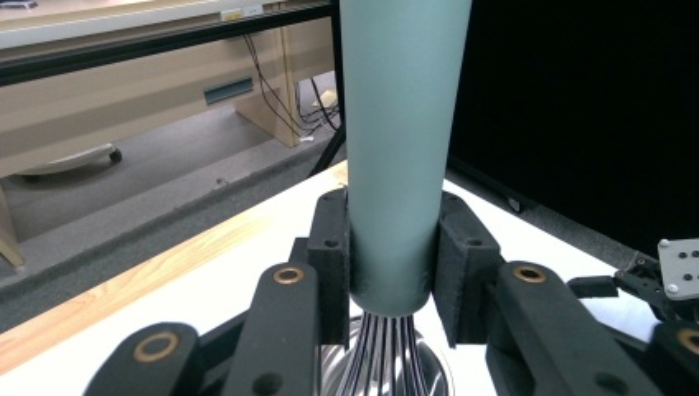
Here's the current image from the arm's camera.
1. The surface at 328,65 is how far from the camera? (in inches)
Around 67.1 inches.
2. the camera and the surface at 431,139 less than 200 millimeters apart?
yes
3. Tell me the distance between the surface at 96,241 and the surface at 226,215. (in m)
Just about 0.481 meters.
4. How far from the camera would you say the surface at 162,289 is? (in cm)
About 42.9 centimeters.
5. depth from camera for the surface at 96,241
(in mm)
It's roughly 1344 millimeters from the lens.
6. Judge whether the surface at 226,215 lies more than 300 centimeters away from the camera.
no
